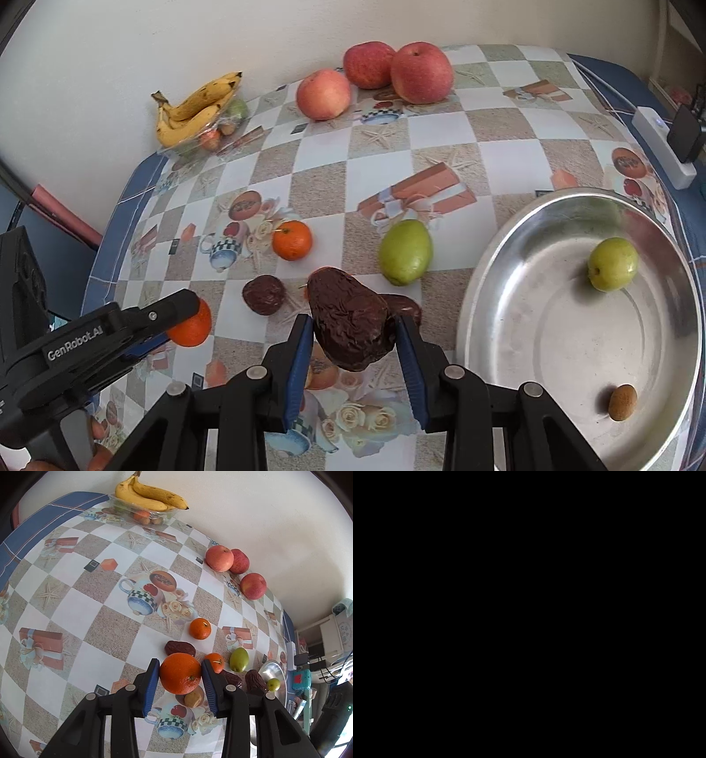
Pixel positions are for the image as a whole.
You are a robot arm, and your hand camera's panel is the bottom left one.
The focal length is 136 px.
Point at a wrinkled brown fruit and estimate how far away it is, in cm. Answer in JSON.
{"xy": [180, 648], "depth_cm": 17.9}
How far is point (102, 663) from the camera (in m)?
0.148
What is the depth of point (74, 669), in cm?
12.8
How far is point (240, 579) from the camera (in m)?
0.368
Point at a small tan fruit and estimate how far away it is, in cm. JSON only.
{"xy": [193, 699], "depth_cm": 17.1}
